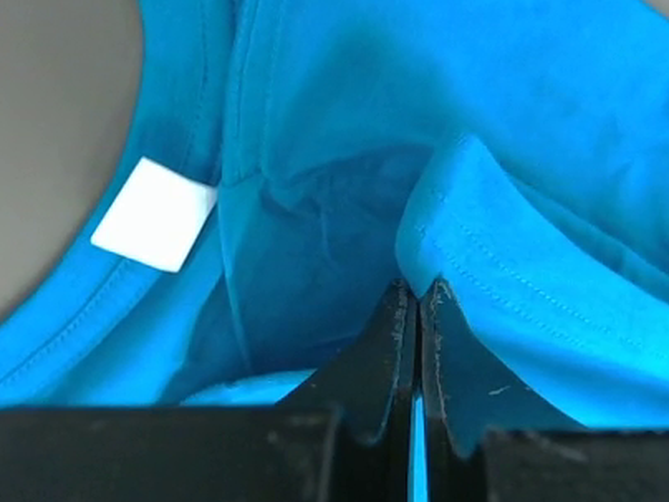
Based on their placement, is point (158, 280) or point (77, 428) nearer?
point (77, 428)

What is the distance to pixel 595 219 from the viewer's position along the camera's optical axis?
0.642ft

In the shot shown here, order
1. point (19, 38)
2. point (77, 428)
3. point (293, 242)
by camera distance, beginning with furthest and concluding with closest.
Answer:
1. point (293, 242)
2. point (19, 38)
3. point (77, 428)

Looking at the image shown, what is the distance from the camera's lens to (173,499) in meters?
0.034

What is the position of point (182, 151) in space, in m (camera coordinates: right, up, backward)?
(-0.037, 0.025, -0.165)

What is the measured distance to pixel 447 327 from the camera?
4.38 inches

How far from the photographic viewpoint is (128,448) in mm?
35

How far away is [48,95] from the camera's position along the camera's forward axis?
0.513ft

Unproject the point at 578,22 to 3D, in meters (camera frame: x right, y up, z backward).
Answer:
(0.066, 0.062, -0.165)

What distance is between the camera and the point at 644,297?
0.540ft

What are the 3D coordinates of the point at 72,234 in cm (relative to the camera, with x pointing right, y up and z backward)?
(-6.6, 0.5, -17.4)

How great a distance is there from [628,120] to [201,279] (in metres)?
0.130

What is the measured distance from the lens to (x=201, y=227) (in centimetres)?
17.4

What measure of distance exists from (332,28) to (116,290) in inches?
3.51

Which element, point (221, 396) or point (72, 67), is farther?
point (221, 396)

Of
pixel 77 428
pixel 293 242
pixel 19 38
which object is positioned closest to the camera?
pixel 77 428

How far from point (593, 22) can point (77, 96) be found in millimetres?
133

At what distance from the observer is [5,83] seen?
6.06 inches

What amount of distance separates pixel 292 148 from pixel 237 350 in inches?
2.58

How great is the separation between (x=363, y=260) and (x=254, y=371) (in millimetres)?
47

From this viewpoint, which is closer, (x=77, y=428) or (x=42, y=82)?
(x=77, y=428)

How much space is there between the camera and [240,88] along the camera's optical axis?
146mm
